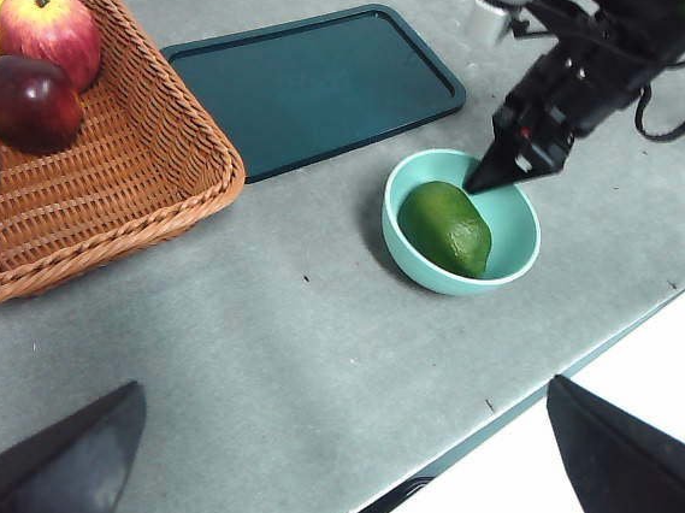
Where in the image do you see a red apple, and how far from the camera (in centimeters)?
48,34, 39 cm
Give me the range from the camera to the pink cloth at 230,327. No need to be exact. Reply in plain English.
I can't spot any pink cloth.
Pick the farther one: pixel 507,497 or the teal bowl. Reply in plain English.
Comparing how far pixel 507,497 and the teal bowl are from the camera, the farther is the teal bowl.
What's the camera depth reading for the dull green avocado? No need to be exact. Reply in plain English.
In camera coordinates, the dull green avocado has a depth of 40 cm.
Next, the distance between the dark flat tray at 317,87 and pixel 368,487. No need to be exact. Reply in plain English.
Measured in 3D, the distance from the dark flat tray at 317,87 to pixel 368,487 is 36 cm.
